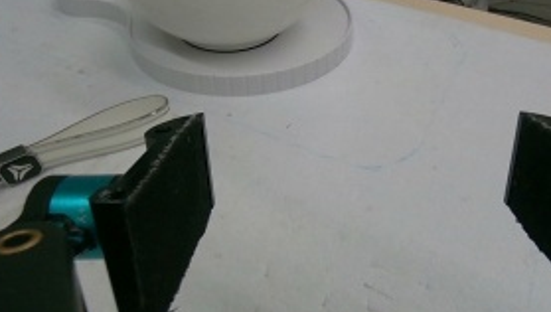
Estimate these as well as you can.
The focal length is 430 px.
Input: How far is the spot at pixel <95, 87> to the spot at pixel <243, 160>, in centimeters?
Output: 12.4
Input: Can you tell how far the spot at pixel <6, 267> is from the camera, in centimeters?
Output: 6.6
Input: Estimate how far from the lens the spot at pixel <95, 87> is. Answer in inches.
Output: 11.7
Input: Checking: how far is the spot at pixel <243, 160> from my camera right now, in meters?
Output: 0.239
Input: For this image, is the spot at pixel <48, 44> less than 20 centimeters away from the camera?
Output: no
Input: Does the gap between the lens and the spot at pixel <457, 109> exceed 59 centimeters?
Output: no
